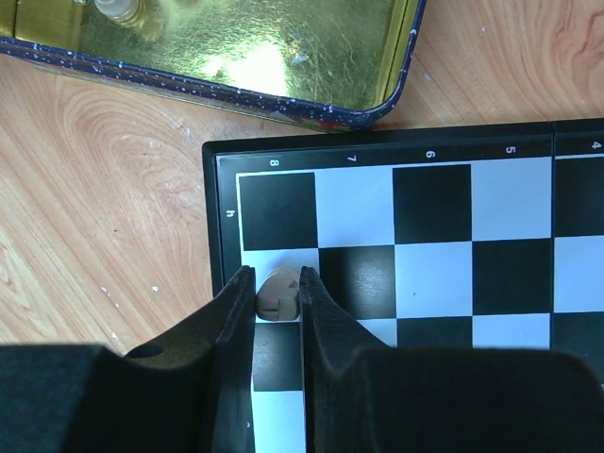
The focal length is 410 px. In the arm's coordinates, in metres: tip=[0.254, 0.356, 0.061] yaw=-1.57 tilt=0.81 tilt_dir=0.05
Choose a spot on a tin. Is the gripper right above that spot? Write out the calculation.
Tin: at (300, 61)
Where the gripper would land: (279, 277)
Offset right in the image ≈ 0.006 m
Offset up in the image ≈ 0.089 m
Image right, in the arm's axes = (cos(yaw), sin(yaw)) = (cos(-1.57), sin(-1.57)) = (0.001, -1.000)
Image up, in the arm's axes = (-sin(yaw), cos(yaw)) = (1.000, 0.001)
Move = offset right × image right + offset up × image up = 0.006 × (0.001, -1.000) + 0.089 × (1.000, 0.001) = (0.089, -0.006) m
Target = tip + move = (0.254, 0.356) + (0.089, -0.006) = (0.343, 0.350) m
Distance to move = √(0.089² + (-0.006)²) = 0.089 m
Lined up (within 0.02 m)? 0.089 ≥ 0.02, so no
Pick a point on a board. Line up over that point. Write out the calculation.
Board: at (489, 236)
Where the gripper would land: (279, 277)
Offset right in the image ≈ 0.085 m
Offset up in the image ≈ 0.014 m
Image right, in the arm's axes = (cos(yaw), sin(yaw)) = (cos(-1.57), sin(-1.57)) = (0.001, -1.000)
Image up, in the arm's axes = (-sin(yaw), cos(yaw)) = (1.000, 0.001)
Move = offset right × image right + offset up × image up = 0.085 × (0.001, -1.000) + 0.014 × (1.000, 0.001) = (0.014, -0.085) m
Target = tip + move = (0.254, 0.356) + (0.014, -0.085) = (0.268, 0.271) m
Distance to move = √(0.014² + (-0.085)²) = 0.086 m
Lined up before moving (within 0.02 m)? 0.086 ≥ 0.02, so no
